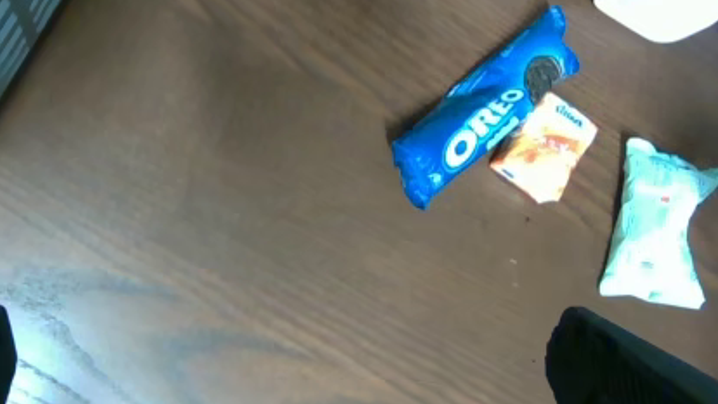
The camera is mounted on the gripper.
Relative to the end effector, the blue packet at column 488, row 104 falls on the right.
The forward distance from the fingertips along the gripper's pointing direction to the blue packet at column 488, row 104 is 30.9 cm.
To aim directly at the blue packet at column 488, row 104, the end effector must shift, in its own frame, down.
